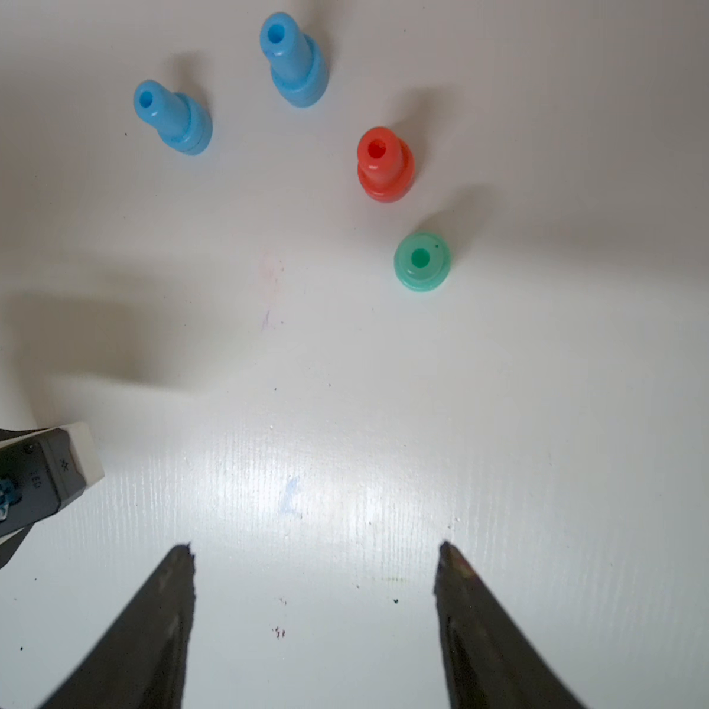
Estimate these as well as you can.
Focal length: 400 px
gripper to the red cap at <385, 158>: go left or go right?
From what I can see, right.
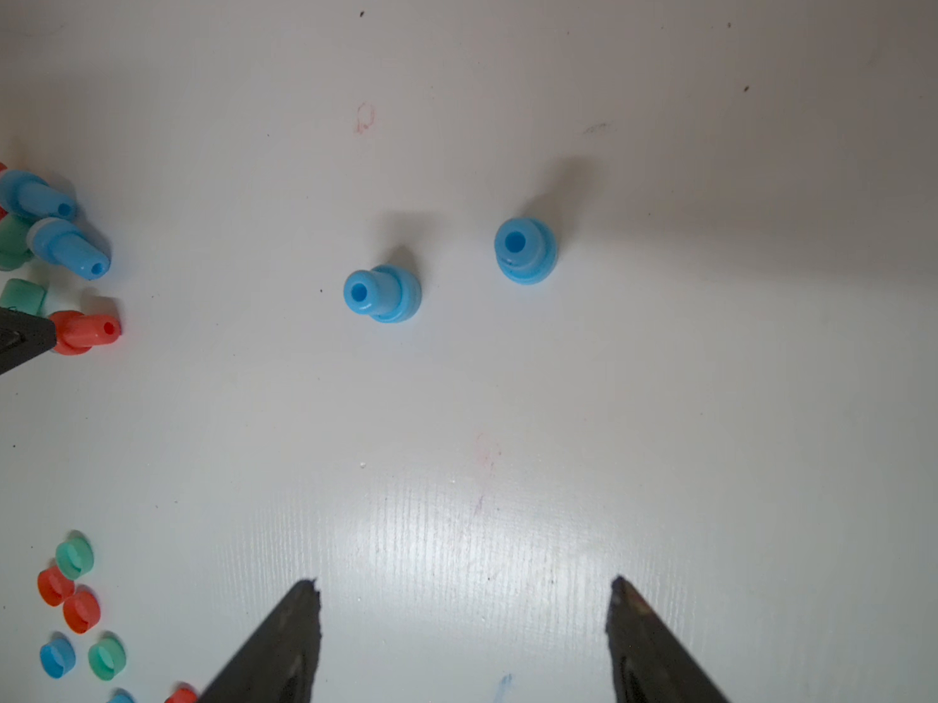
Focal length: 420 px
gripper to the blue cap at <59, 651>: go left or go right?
From what I can see, left.
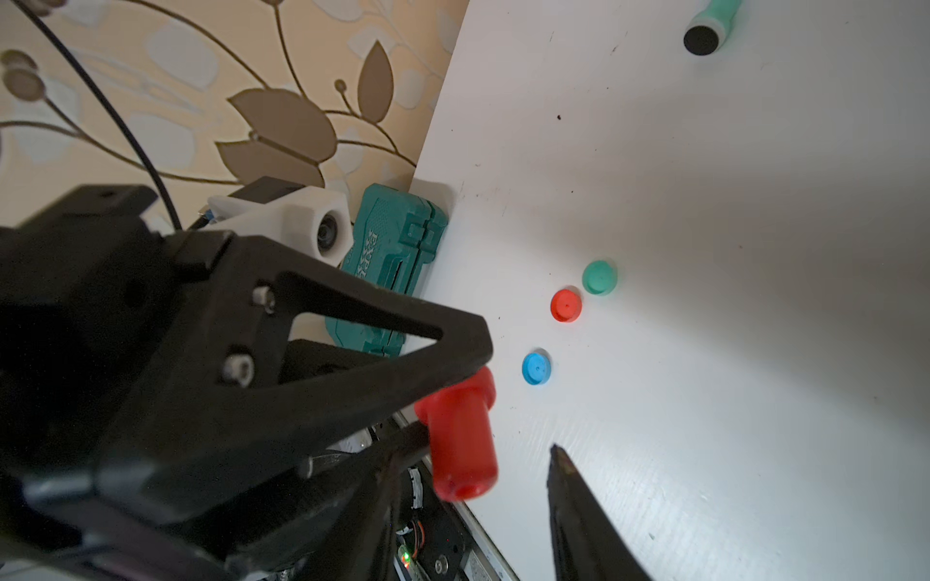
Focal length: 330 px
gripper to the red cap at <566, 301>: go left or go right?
From what I can see, right.
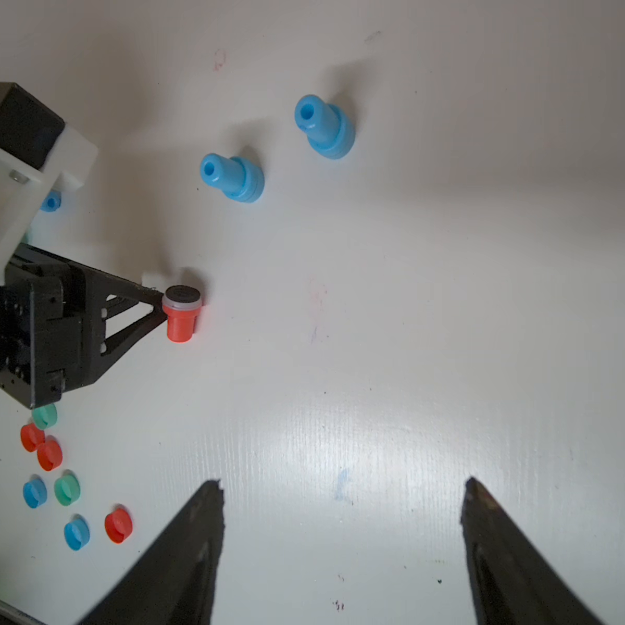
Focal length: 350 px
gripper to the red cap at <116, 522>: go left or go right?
From what I can see, left.
